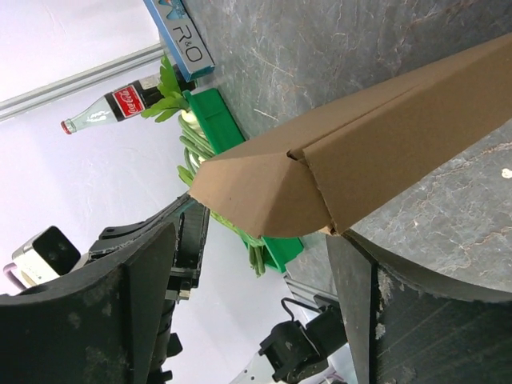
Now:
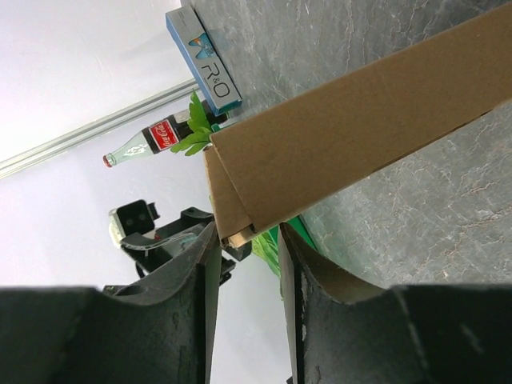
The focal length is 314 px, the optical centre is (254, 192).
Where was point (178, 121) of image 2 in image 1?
[144, 87]
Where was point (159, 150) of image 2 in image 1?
[124, 117]
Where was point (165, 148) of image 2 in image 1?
[130, 115]
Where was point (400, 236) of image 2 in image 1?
hidden
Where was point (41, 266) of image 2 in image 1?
out of view
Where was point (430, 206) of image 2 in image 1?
hidden
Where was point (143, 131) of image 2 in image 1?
[106, 96]
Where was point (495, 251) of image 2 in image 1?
[463, 196]
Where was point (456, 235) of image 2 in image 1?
[429, 185]
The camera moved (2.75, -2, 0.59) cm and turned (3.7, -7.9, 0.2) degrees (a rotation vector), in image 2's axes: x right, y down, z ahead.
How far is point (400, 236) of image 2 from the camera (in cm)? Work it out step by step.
Match in image 1: hidden, so can't triangulate
Depth by eye ≈ 27.4 cm
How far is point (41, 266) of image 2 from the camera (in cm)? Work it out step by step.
Match in image 1: out of view, so can't triangulate
Depth by eye ≈ 79.2 cm
